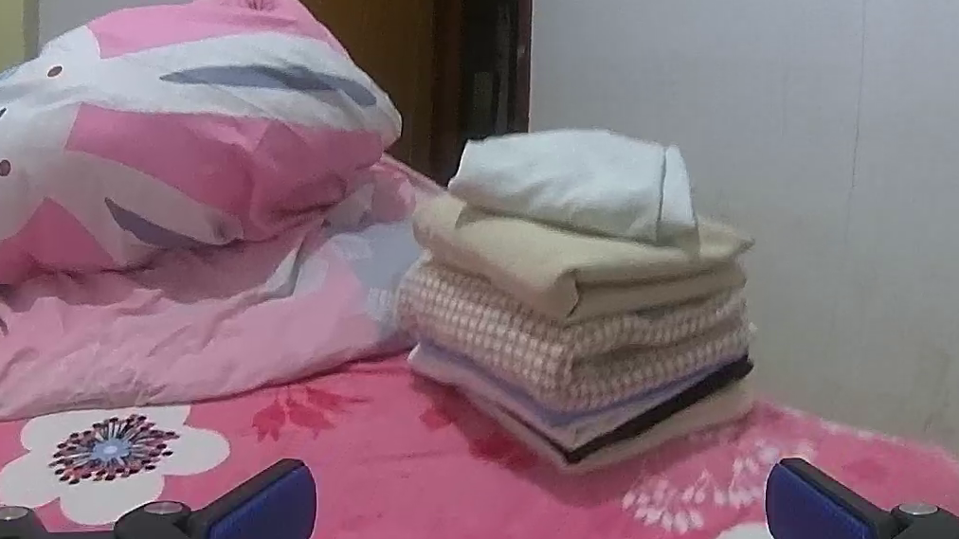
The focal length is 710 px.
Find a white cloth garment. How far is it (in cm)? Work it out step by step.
Pixel: (609, 184)
Edge pixels: (463, 153), (691, 201)
Span in the image = sqrt((691 - 463)^2 + (201 - 153)^2) = 233 px
True span: about 19.5 cm
Distance = focal length * true span / span in the image = 710 * 19.5 / 233 = 59.4 cm
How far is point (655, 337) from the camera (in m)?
0.563
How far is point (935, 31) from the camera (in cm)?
109.5
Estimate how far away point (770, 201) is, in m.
1.499
